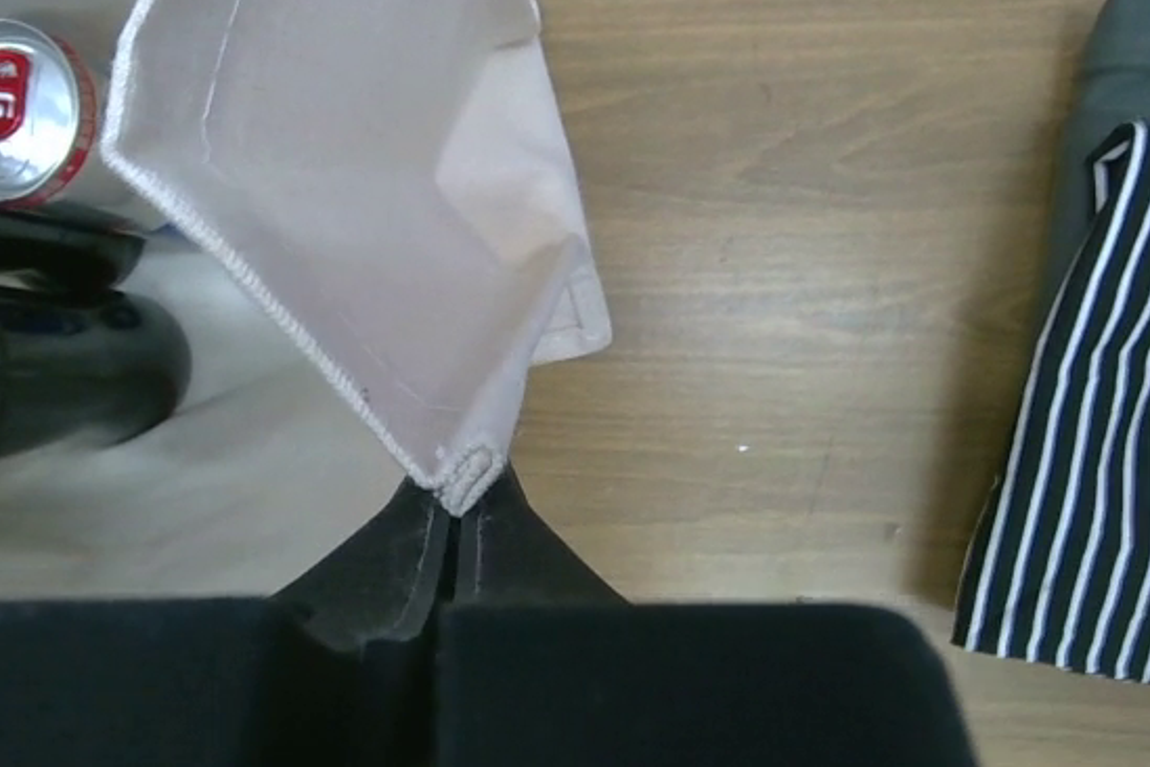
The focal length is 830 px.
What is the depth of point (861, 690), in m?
0.031
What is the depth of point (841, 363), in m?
0.331
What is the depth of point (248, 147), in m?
0.118
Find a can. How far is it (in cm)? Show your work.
Pixel: (7, 101)
Edges: (29, 206), (58, 38)
Apparent size = √((58 − 29)² + (206 − 38)²) = 170 px
Actual size ≈ 4.7 cm
Distance = focal length × actual size / apparent size = 830 × 4.7 / 170 = 22.9 cm
